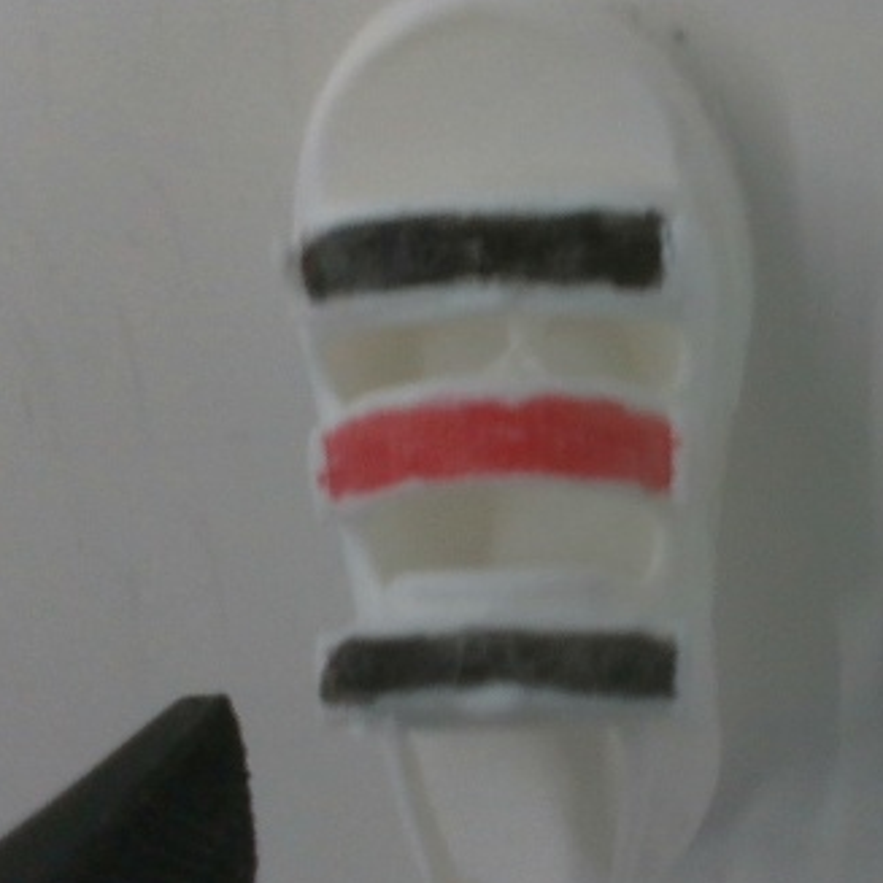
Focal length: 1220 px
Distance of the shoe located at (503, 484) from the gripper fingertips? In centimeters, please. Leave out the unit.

3.5

